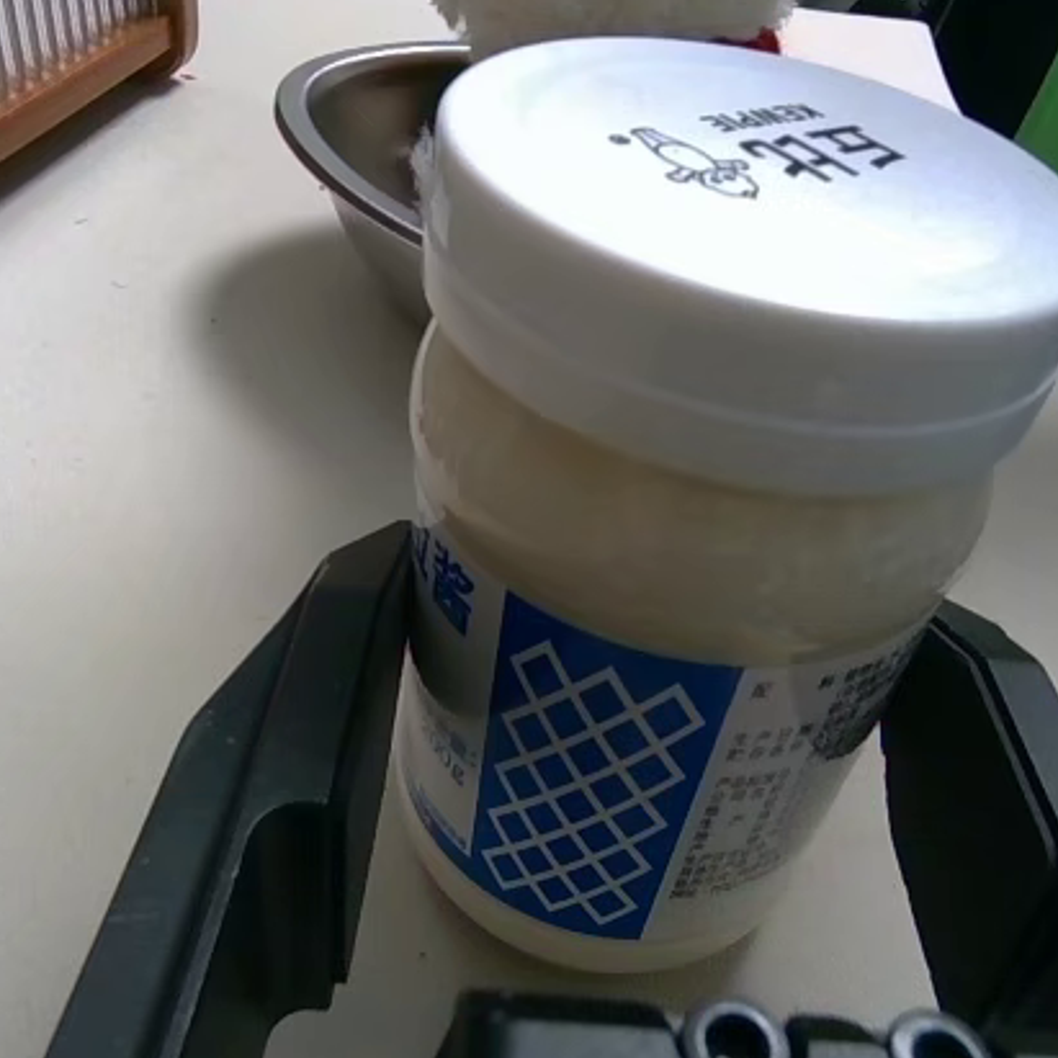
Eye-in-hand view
Q: Next: overall length of the white bottle.
A: 10 centimeters
Q: how far away is the white bottle at [755, 305] from the steel bowl at [356, 106]
A: 21 centimeters
Q: For a two-finger grasp, how wide is the white bottle?
A: 5 centimeters
